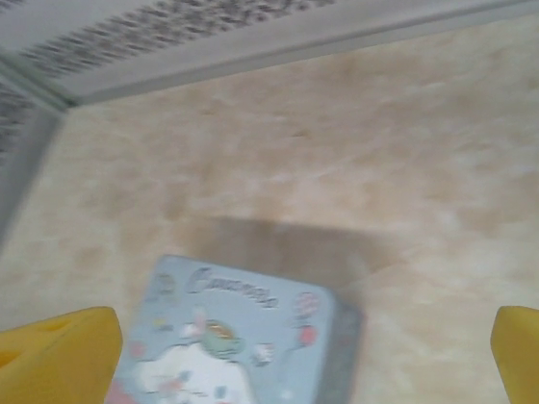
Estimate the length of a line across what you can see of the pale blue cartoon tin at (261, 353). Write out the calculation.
Actual span ≈ 18.3 cm
Opposite edges: (130, 330), (353, 370)
Span in pixels = √((353 - 130)² + (370 - 330)²) = 227 px
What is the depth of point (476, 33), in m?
0.381
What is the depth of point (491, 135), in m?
0.329
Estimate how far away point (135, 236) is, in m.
0.468
